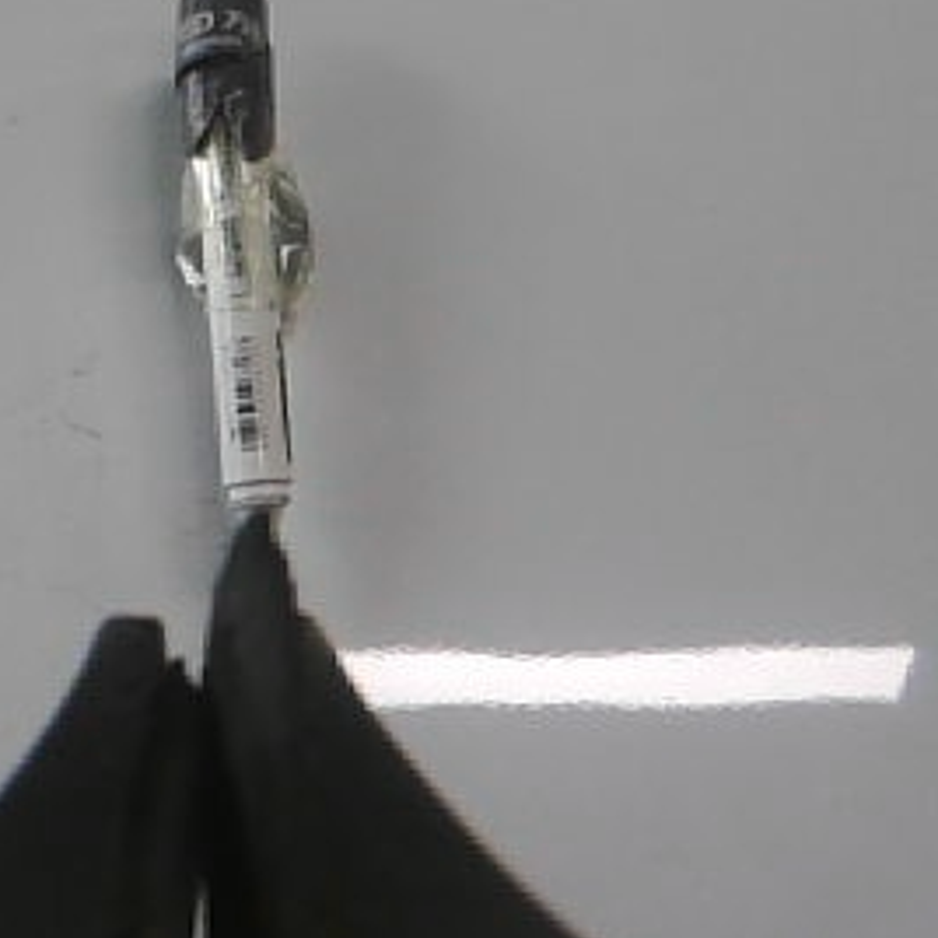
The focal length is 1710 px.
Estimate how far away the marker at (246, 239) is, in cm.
38.4
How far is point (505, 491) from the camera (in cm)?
37.0
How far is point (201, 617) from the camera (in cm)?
36.4
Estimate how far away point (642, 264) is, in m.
0.383
